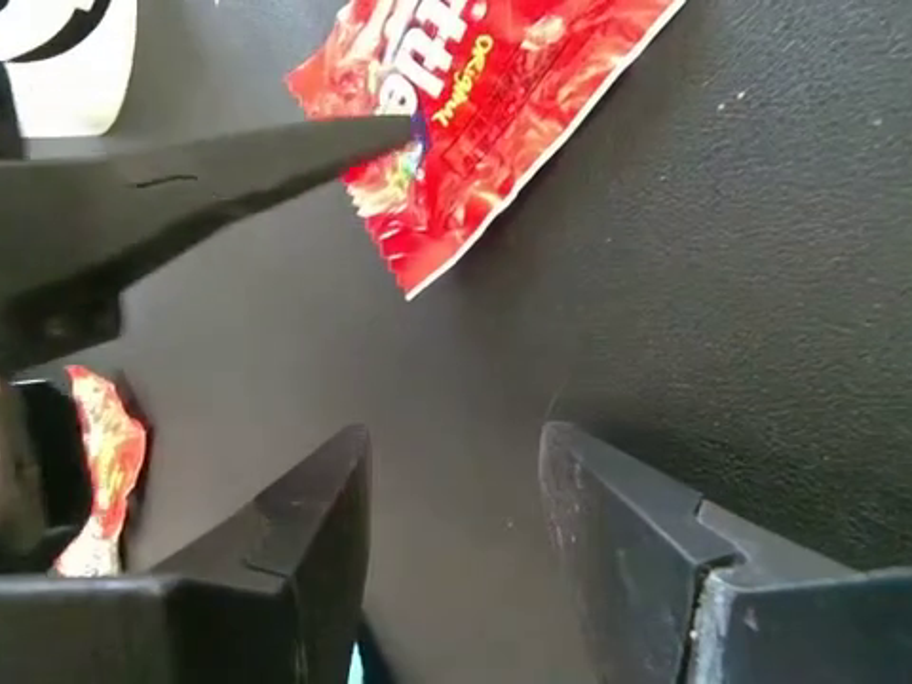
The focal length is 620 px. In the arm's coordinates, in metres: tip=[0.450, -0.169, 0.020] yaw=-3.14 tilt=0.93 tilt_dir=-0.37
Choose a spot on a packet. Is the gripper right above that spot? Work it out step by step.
Packet: pixel (491, 86)
Going straight down, the gripper lands at: (534, 432)
Gap right in the image ≈ -0.004 m
Gap up in the image ≈ 0.065 m
Image right, in the arm's axes = (cos(yaw), sin(yaw)) = (cos(-3.14), sin(-3.14)) = (-1.000, -0.002)
Image up, in the arm's axes = (-sin(yaw), cos(yaw)) = (0.002, -1.000)
Move = gap right × image right + gap up × image up = -0.004 × (-1.000, -0.002) + 0.065 × (0.002, -1.000) = (0.004, -0.065) m
Goal = tip + move = (0.450, -0.169) + (0.004, -0.065) = (0.454, -0.234) m
Length of the move = √(0.004² + (-0.065)²) = 0.065 m
Lined up (within 0.02 m)? 0.065 ≥ 0.02, so no
